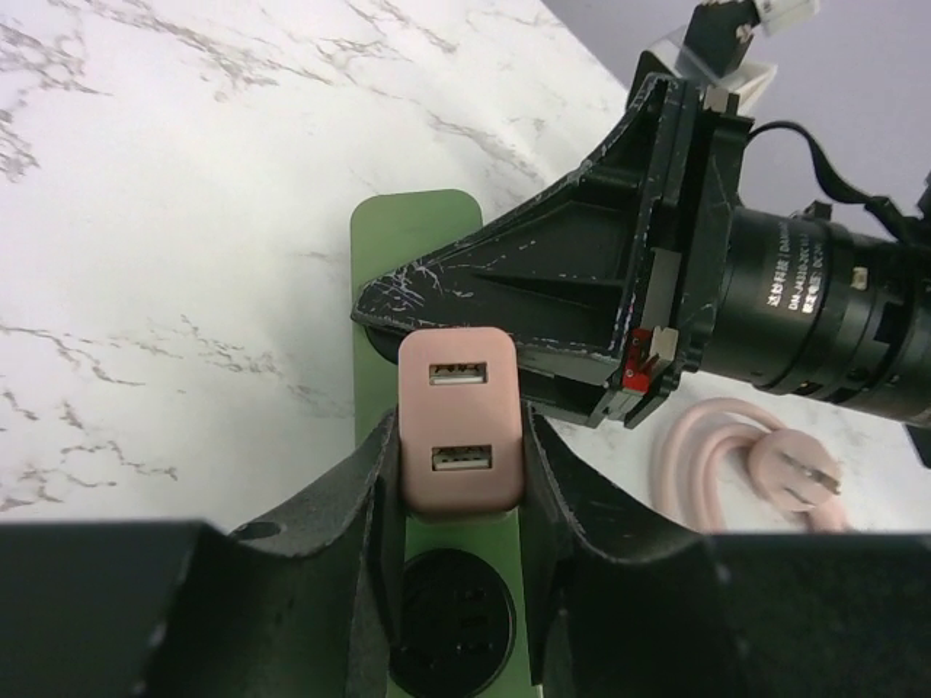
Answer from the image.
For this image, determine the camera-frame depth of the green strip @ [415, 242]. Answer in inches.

7.8 in

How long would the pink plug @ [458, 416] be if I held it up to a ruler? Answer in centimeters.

4.0 cm

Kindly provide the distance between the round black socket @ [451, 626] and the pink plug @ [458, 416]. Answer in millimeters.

53 mm

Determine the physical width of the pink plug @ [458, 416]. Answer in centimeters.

2.6 cm

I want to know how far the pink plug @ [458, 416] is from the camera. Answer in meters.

0.120 m

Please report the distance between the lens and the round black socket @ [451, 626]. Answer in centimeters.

13.3 cm

